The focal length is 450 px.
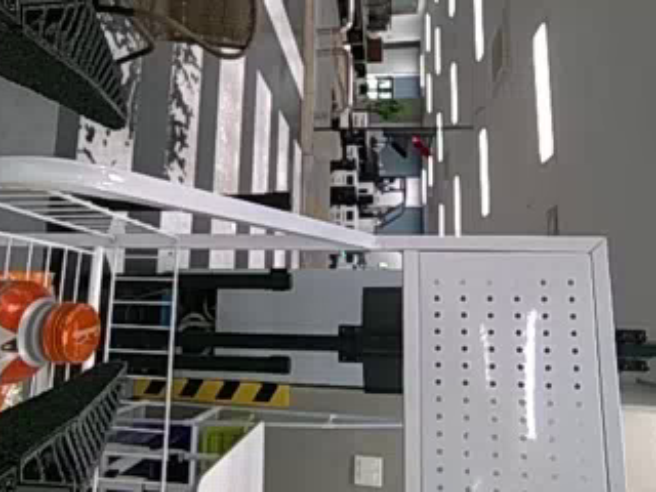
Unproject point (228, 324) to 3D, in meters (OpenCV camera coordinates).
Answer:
(-0.495, 0.392, 2.185)

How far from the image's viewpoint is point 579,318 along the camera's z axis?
1.380ft

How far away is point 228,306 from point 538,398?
1928mm

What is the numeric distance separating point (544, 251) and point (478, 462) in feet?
0.68

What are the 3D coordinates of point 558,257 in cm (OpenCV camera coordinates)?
(21.8, 1.1, 43.1)

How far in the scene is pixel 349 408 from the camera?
2.04 m

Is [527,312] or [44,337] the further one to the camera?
[527,312]

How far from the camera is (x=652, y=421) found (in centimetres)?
185.8

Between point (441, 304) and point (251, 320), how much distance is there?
1.82 meters

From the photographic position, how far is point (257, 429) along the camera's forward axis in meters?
1.51

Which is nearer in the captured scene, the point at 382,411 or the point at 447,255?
the point at 447,255

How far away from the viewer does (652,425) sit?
6.090 feet

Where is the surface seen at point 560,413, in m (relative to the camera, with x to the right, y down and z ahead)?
(0.211, 0.152, 0.412)

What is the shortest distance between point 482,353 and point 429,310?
6.2 centimetres

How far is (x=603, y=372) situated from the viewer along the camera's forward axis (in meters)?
0.41

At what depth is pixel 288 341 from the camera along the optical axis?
4.406ft

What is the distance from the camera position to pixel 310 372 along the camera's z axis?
207.2cm

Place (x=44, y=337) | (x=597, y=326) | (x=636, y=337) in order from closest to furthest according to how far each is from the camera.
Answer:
1. (x=44, y=337)
2. (x=597, y=326)
3. (x=636, y=337)

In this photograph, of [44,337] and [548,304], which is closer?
[44,337]

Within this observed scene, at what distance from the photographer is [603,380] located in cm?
41.1

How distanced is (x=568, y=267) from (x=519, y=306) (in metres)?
0.06

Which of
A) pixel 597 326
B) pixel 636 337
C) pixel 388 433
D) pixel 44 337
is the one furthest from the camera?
pixel 388 433

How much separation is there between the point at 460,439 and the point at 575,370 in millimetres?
124
